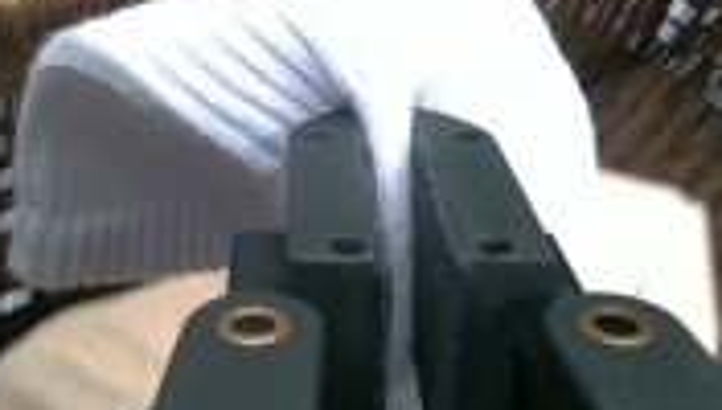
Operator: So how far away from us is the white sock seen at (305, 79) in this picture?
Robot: About 12.1 cm.
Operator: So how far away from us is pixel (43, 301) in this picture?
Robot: About 25.0 cm.
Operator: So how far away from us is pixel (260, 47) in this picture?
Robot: About 12.4 cm.
